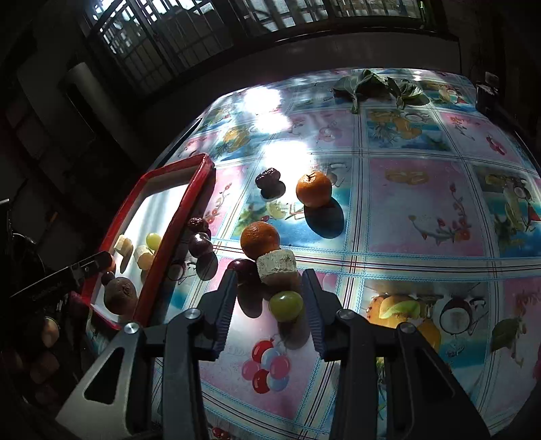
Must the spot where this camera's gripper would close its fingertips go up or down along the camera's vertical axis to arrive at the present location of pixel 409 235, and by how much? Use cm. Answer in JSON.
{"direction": "up", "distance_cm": 2.6}

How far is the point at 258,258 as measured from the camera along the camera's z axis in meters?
0.17

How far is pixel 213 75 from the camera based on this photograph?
1.15 meters

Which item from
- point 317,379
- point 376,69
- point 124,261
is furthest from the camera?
point 376,69

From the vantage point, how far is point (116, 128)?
4.438 ft

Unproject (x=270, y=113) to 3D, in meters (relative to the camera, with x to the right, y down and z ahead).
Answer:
(0.006, -0.233, 0.399)

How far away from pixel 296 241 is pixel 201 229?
0.386 feet

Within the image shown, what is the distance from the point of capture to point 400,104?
26.8cm

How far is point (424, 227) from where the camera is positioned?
150mm

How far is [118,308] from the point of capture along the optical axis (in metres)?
0.19

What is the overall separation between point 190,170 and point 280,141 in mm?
165

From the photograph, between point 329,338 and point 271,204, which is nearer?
point 329,338

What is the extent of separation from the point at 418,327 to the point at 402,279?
42mm

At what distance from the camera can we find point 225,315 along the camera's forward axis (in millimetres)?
83

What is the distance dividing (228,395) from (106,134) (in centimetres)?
200.8

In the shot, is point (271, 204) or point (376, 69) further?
point (376, 69)

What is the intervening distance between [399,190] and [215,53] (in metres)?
1.68

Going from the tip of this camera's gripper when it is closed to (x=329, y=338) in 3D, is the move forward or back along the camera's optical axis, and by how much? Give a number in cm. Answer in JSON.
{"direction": "back", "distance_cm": 6.0}

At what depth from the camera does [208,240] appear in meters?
0.22

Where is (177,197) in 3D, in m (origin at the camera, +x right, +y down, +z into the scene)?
(-0.153, -0.044, 0.327)

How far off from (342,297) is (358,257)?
37 mm

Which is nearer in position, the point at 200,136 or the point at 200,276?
the point at 200,276

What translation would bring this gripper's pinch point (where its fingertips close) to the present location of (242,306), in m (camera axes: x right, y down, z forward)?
(-0.024, 0.038, 0.045)

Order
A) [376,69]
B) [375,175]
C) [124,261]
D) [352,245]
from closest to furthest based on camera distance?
[352,245] < [375,175] < [124,261] < [376,69]

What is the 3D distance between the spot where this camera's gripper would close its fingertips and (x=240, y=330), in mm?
68

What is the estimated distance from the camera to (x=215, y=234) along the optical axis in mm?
243

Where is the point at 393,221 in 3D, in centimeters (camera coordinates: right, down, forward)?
(11.5, -0.1, 16.8)
